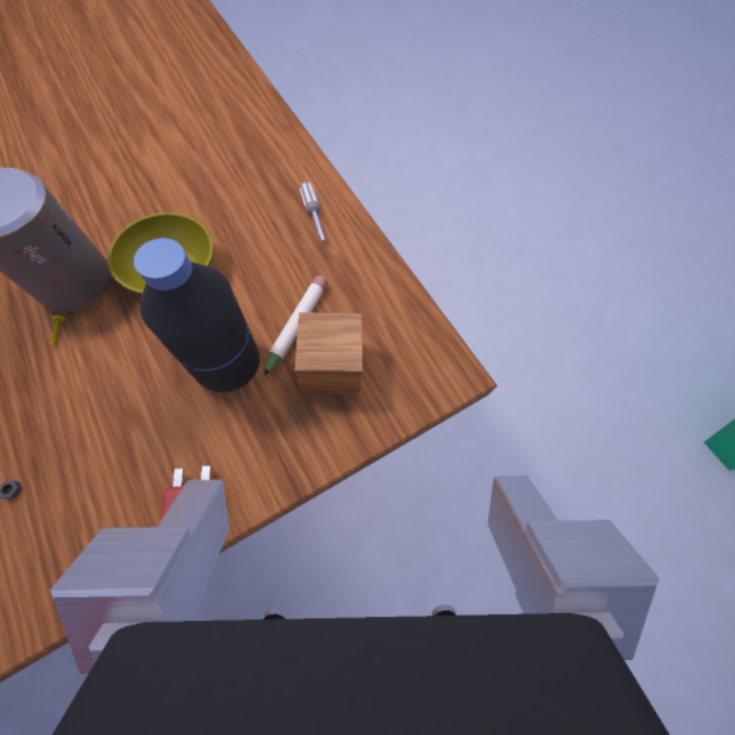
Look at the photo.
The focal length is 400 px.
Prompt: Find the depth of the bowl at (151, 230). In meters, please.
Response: 0.416 metres

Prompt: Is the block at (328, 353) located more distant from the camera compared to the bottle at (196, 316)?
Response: yes

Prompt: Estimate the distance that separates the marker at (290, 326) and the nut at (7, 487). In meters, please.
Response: 0.267 metres

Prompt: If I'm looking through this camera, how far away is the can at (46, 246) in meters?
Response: 0.329 metres

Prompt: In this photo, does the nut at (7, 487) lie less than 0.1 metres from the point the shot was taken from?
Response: no

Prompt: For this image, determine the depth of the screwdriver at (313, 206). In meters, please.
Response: 0.450 metres

